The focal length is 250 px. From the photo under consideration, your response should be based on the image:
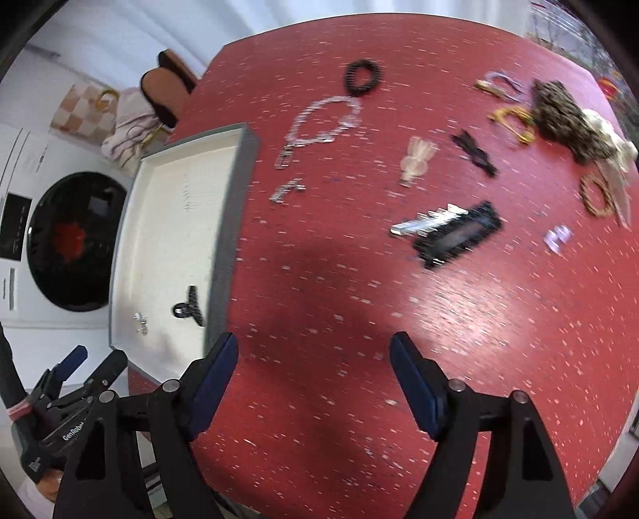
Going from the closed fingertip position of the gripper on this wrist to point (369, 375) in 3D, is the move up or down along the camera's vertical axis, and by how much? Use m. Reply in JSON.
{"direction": "down", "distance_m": 0.045}

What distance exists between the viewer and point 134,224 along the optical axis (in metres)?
0.29

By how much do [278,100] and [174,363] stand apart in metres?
0.34

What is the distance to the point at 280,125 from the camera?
9.32 inches

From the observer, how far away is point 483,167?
0.536 ft

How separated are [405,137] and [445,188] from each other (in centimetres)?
6.2

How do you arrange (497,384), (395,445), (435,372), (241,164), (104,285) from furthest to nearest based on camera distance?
(104,285)
(241,164)
(395,445)
(497,384)
(435,372)

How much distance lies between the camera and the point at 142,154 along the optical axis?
0.52 metres

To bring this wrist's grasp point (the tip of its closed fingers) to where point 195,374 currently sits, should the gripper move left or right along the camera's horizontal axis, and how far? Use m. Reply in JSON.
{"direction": "left", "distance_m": 0.046}

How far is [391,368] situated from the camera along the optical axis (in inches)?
6.96

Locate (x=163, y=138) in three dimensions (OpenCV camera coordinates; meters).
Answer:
(-0.611, -0.547, 0.757)

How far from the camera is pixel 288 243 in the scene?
0.22m

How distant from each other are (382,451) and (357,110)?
12.79 inches

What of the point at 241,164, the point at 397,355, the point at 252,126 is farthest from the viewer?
the point at 252,126

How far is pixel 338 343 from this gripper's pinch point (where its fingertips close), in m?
0.07

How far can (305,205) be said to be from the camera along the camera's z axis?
0.21m

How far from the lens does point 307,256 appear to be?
209mm

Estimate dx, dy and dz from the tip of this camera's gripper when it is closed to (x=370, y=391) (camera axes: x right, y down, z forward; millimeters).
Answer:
(45, 59, 50)

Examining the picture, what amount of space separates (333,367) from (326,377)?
0.036ft

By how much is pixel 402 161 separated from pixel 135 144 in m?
0.70

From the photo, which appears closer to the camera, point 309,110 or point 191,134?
point 309,110

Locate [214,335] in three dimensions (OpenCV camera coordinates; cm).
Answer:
(-9.2, 5.9, 21.3)

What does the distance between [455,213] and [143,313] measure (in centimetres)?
37.4

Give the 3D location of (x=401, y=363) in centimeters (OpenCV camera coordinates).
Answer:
(3.9, 4.0, 9.8)

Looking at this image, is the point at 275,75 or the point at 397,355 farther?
the point at 275,75

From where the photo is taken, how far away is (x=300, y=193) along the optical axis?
0.22 m

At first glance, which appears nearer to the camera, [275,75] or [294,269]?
[294,269]
